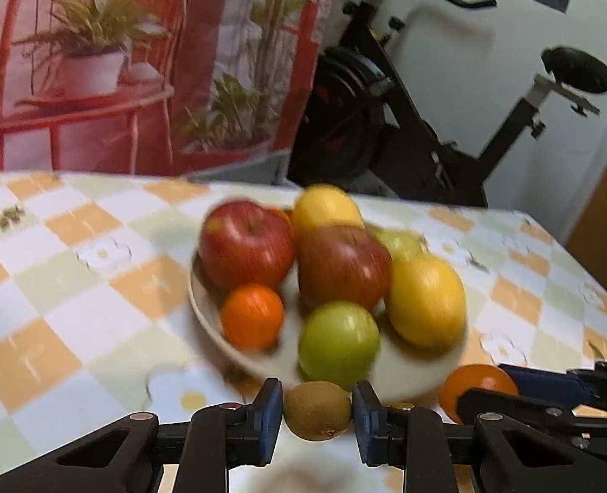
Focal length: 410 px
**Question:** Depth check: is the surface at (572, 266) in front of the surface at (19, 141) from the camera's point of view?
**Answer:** yep

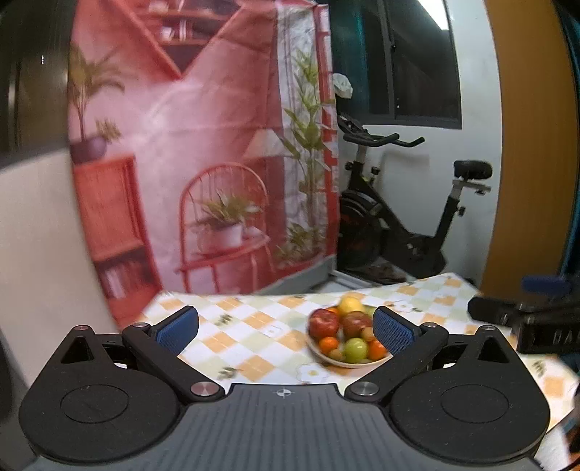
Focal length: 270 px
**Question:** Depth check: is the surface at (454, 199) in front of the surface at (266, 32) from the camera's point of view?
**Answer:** nope

